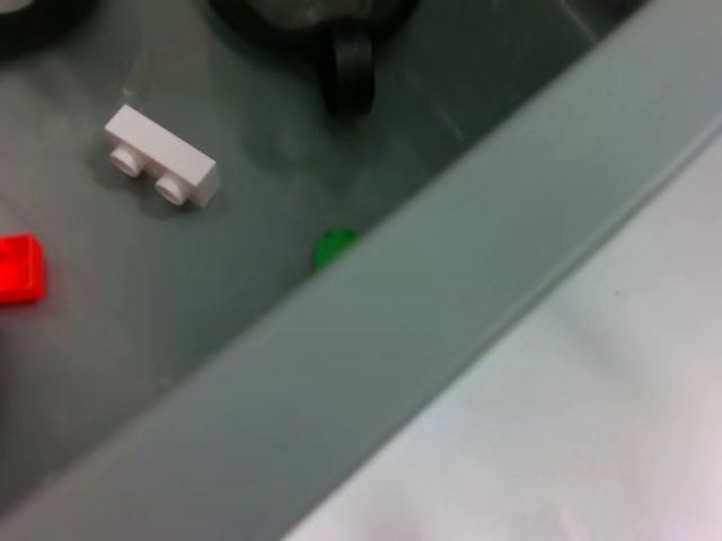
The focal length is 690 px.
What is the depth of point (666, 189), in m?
0.23
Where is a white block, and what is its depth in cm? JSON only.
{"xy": [161, 156], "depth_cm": 20.1}
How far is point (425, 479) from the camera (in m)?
0.20
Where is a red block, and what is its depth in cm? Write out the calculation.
Position in the image: (20, 272)
Opposite edges: (23, 233), (23, 304)
Span in pixels = 304 − 233 = 71 px
Physical span ≈ 2.1 cm
Depth = focal length × physical span ÷ span in pixels = 690 × 2.1 ÷ 71 = 20.4 cm
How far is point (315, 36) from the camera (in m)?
0.20
